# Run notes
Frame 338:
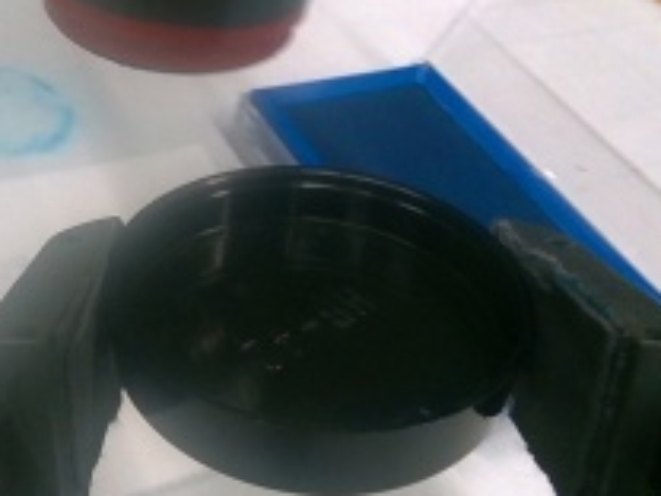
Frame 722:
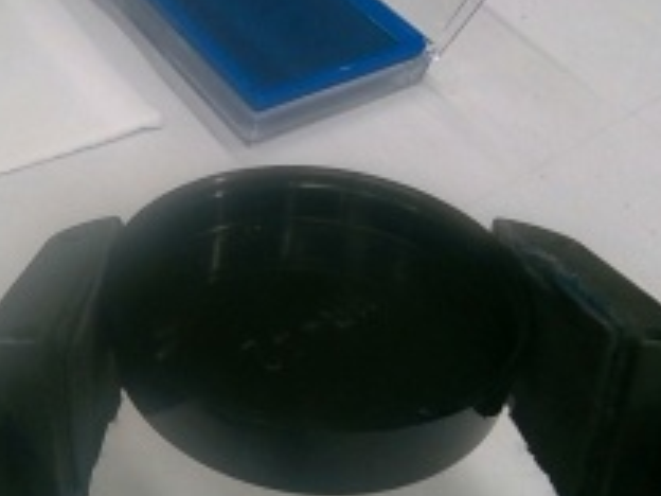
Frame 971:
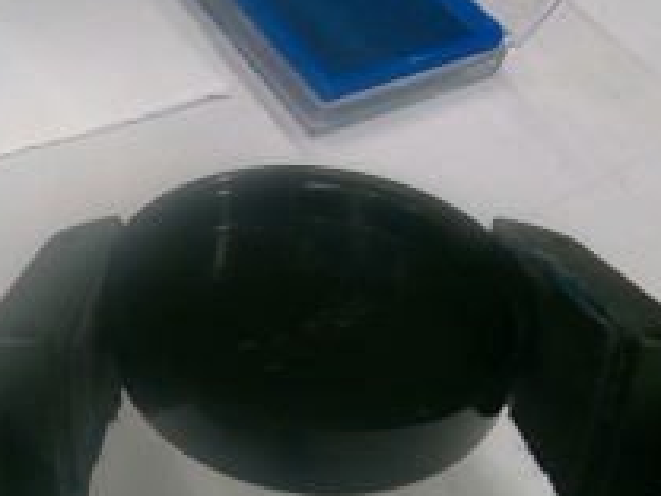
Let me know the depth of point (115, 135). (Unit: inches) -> 7.7
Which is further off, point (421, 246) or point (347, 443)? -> point (421, 246)
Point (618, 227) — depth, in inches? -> 9.1
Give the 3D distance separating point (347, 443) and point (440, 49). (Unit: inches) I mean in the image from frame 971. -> 7.5
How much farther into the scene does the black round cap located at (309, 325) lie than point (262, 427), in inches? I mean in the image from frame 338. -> 1.1
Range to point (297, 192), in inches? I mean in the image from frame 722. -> 4.7
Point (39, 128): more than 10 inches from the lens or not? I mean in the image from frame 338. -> No
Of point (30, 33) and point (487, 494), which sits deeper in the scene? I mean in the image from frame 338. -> point (30, 33)
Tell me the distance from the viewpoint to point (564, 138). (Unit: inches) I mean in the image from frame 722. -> 10.9
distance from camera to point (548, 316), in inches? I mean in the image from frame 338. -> 3.5
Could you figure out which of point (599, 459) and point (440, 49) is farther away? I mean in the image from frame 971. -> point (440, 49)
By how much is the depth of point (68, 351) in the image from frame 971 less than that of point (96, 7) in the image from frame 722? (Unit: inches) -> 7.1
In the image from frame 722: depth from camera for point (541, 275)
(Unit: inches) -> 3.7
